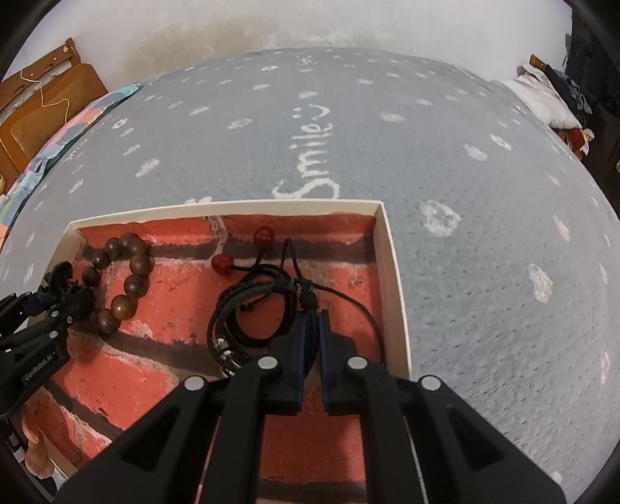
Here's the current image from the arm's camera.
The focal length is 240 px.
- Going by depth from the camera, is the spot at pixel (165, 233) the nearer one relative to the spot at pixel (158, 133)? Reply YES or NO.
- YES.
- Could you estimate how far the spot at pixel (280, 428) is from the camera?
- 10.5 cm.
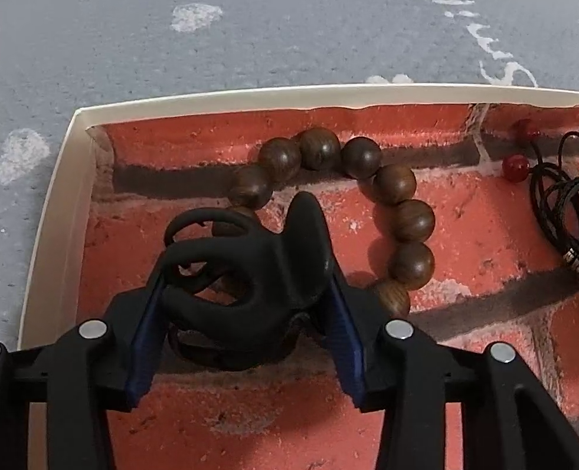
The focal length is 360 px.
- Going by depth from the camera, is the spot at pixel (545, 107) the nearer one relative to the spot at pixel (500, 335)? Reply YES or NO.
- NO.
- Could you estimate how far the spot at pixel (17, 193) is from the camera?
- 15.4 cm.
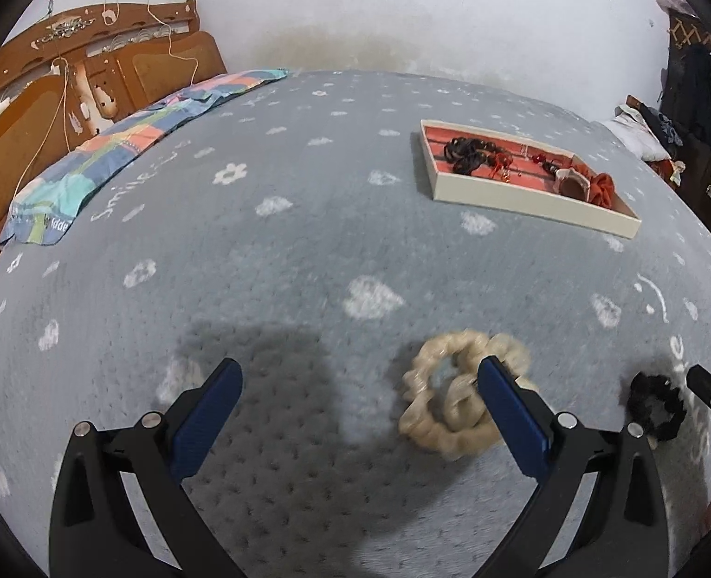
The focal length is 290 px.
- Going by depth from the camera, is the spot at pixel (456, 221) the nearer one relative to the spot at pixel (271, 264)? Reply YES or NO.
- NO.
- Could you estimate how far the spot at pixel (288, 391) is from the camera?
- 14.9 cm.
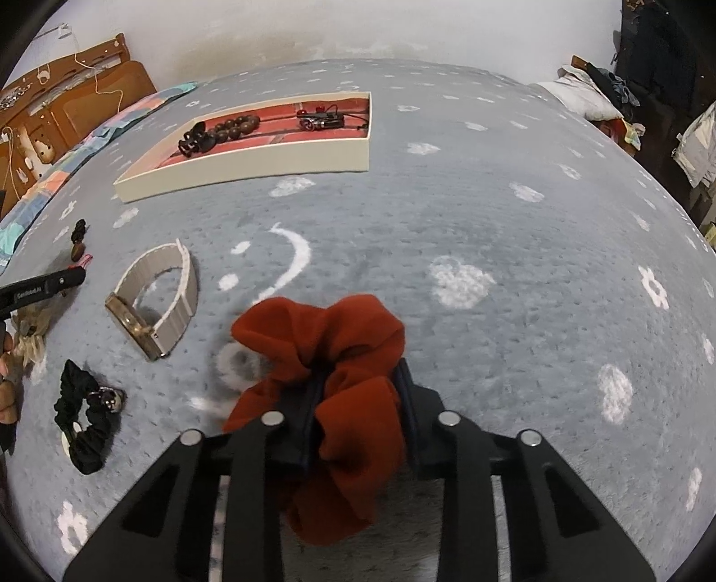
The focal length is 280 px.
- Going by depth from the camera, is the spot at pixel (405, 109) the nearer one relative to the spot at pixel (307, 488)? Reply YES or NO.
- NO.
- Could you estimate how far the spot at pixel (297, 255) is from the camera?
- 17.1 cm.
